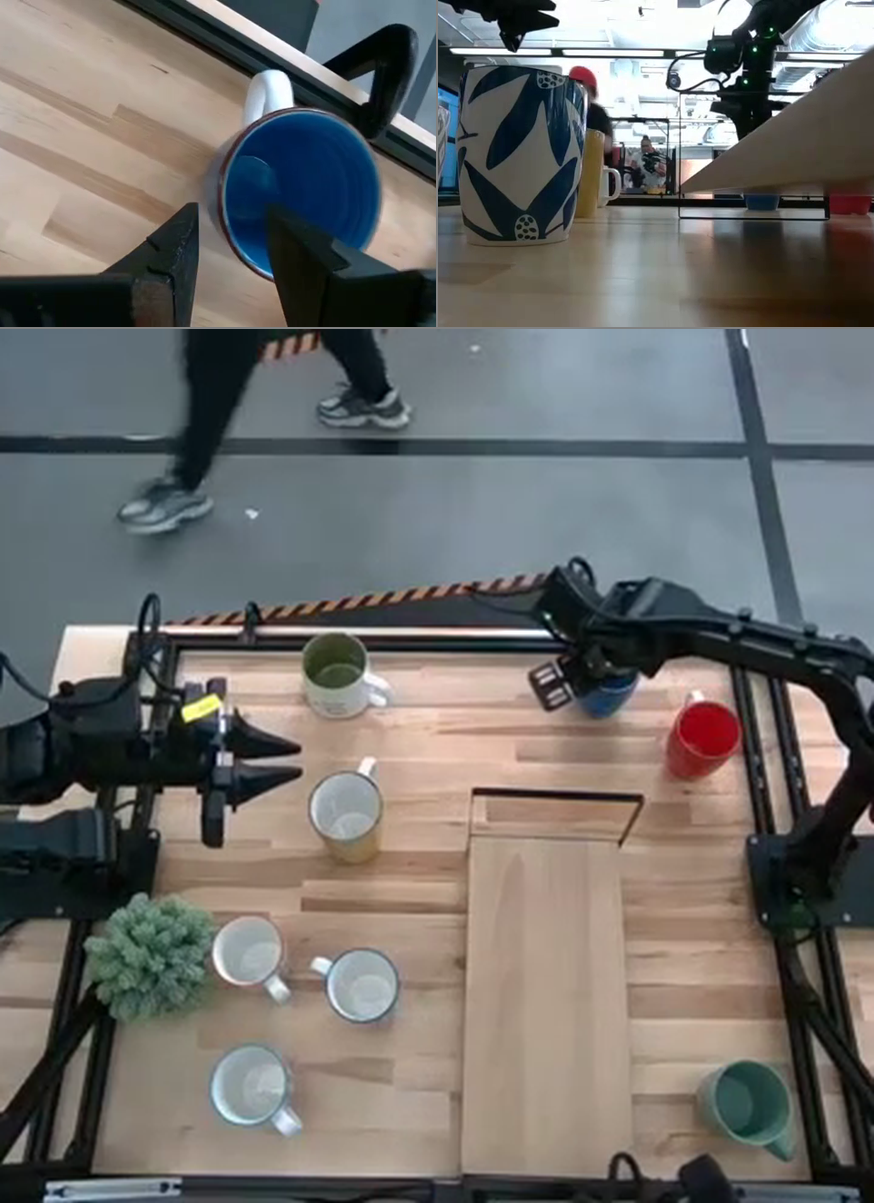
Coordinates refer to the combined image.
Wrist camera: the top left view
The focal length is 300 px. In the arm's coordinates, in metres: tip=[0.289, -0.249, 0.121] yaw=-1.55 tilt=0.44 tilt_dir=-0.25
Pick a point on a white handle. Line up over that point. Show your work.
White handle: pixel (267, 91)
Spot straight below the gripper: (223, 208)
Offset right in the image ≈ 0.030 m
Offset up in the image ≈ 0.062 m
Image right, in the arm's axes = (cos(yaw), sin(yaw)) = (cos(-1.55), sin(-1.55)) = (0.021, -1.000)
Image up, in the arm's axes = (-sin(yaw), cos(yaw)) = (1.000, 0.021)
Move = offset right × image right + offset up × image up = 0.030 × (0.021, -1.000) + 0.062 × (1.000, 0.021) = (0.063, -0.029) m
Target = tip + move = (0.289, -0.249) + (0.063, -0.029) = (0.352, -0.278) m
Length of the move = √(0.063² + (-0.029)²) = 0.069 m
Lined up before the move (within 0.02 m)? 0.069 ≥ 0.02, so no
